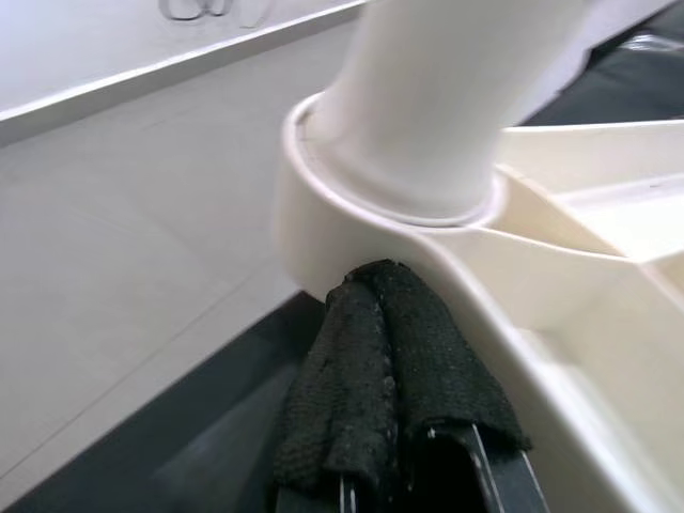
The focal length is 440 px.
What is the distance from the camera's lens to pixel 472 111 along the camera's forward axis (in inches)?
3.25

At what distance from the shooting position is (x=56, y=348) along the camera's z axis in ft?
2.857

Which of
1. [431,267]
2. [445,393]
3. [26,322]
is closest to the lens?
[445,393]

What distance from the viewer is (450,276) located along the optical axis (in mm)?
88

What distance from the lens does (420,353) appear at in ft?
0.208

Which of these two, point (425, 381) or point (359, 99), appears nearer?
point (425, 381)

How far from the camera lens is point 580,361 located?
0.140 m

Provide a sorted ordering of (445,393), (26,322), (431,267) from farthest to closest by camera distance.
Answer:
(26,322), (431,267), (445,393)

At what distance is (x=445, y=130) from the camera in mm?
85

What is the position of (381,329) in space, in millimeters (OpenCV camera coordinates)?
(5, 12, 69)

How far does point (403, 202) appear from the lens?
0.093 meters

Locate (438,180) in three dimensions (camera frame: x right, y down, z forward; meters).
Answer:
(0.019, -0.016, 0.092)

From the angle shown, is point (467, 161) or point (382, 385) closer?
point (382, 385)

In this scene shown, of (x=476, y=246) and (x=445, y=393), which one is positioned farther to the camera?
(x=476, y=246)

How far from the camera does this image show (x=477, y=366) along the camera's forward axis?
6.1cm

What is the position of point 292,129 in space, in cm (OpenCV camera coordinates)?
(-1.3, -3.0, 10.3)

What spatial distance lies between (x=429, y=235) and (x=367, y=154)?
0.021m

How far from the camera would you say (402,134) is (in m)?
0.086

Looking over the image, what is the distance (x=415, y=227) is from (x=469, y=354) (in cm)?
3.5

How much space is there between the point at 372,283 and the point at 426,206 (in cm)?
2.3
